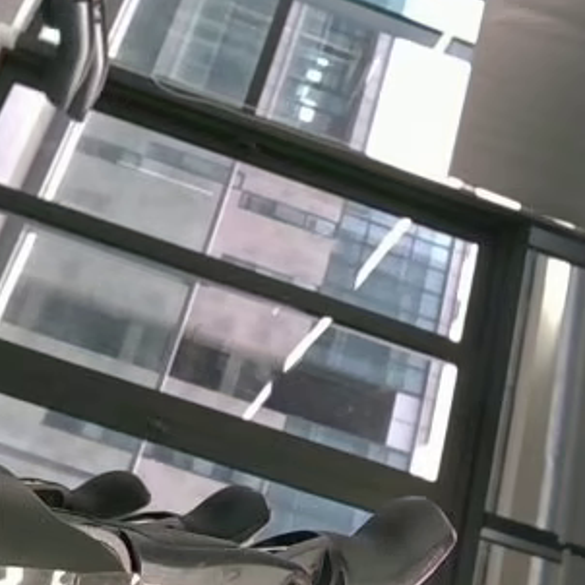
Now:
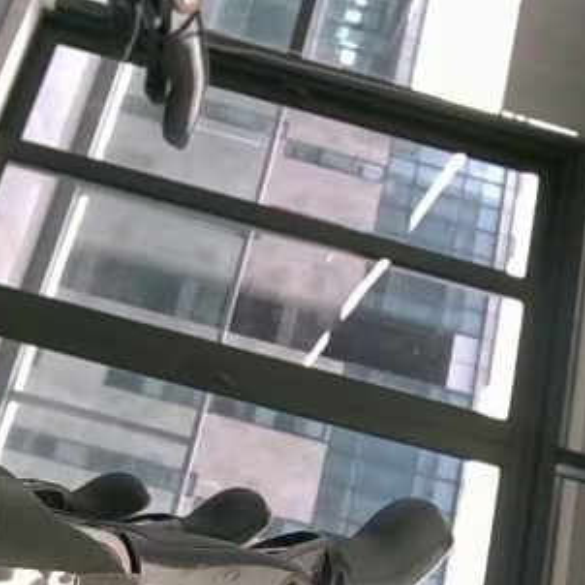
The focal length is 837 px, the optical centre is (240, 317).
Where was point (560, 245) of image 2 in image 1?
[497, 312]
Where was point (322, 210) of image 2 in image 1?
[273, 261]
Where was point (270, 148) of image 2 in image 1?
[221, 198]
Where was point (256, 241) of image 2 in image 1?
[203, 289]
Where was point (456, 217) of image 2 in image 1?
[403, 277]
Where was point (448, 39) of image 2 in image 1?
[400, 105]
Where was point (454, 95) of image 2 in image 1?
[400, 162]
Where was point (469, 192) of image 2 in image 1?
[418, 253]
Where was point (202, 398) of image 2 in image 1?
[138, 444]
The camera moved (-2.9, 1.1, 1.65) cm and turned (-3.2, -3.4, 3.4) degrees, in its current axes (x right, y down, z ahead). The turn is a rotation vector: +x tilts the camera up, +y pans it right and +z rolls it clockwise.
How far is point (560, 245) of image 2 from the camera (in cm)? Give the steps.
In image 1: (497, 312)
Lens distortion: small
With the camera's turn undone = (497, 312) rotated by (3.2, 3.4, -3.4) degrees = (551, 248)
Parallax in x = 551 - 560 = -9 px, too small to triangulate
Estimated depth ≈ 280.5 cm
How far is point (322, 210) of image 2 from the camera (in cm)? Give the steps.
In image 1: (273, 261)
Lens distortion: small
With the camera's turn undone = (273, 261) rotated by (3.2, 3.4, -3.4) degrees = (318, 210)
Parallax in x = 318 - 322 = -4 px, too small to triangulate
Estimated depth ≈ 280.9 cm
